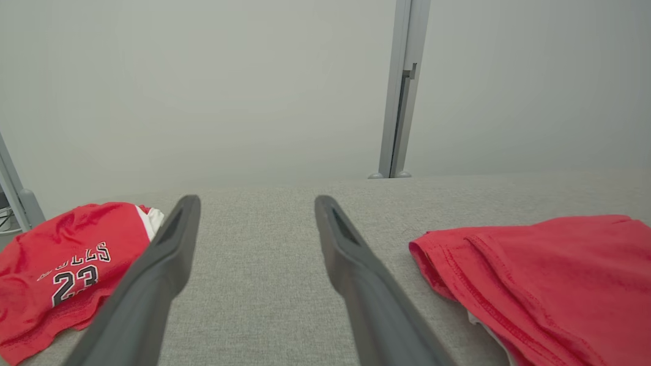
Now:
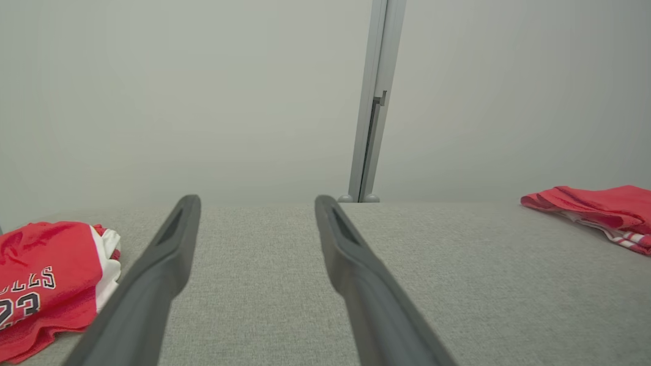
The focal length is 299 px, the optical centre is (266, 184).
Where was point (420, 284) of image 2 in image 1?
hidden
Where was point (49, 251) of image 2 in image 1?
[100, 229]
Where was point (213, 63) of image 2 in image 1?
[237, 46]
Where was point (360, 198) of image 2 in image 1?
[391, 174]
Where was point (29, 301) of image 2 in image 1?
[88, 273]
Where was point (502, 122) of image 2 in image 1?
[540, 89]
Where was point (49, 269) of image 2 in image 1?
[103, 244]
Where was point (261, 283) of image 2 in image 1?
[301, 253]
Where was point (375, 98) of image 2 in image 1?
[405, 71]
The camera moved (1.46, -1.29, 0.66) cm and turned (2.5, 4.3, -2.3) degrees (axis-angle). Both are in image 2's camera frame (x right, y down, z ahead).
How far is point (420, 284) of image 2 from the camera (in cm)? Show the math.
Match in image 1: hidden, so can't triangulate
Estimated depth ≈ 29.3 cm
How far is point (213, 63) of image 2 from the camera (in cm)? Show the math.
Match in image 1: (237, 46)
Lens distortion: small
With the camera's turn undone = (237, 46) rotated by (-2.5, -4.3, 2.3) degrees = (220, 59)
Disparity in x = 220 − 213 = 7 px, too small to triangulate
Estimated depth ≈ 64.4 cm
